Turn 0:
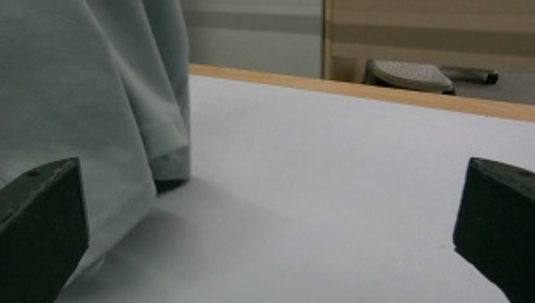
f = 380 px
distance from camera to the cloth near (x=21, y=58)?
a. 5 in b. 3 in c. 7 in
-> c
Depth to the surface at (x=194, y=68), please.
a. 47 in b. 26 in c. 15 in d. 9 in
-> b
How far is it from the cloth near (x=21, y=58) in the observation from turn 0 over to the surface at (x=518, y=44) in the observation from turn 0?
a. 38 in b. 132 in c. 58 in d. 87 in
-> c
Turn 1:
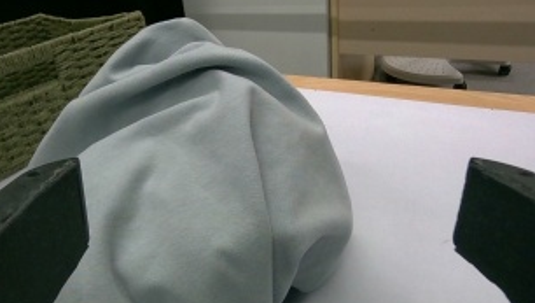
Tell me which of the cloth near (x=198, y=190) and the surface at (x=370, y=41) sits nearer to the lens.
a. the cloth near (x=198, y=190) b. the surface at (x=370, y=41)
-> a
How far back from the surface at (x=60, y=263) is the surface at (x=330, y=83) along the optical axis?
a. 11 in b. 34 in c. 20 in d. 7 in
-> c
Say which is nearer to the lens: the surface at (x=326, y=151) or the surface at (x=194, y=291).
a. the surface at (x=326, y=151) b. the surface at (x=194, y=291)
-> b
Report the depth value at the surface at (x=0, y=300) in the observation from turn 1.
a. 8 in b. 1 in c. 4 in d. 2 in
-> d
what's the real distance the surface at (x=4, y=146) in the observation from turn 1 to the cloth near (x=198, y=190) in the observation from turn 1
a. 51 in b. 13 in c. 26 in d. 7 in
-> b
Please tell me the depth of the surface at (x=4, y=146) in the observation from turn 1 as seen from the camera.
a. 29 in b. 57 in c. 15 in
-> c
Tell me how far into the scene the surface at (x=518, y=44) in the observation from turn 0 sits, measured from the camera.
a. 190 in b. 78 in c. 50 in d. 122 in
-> c
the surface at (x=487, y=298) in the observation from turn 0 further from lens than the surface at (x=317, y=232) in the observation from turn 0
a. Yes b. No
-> b
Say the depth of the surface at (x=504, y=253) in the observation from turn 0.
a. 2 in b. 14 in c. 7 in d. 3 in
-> d
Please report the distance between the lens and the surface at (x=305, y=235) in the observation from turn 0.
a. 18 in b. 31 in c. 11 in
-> c
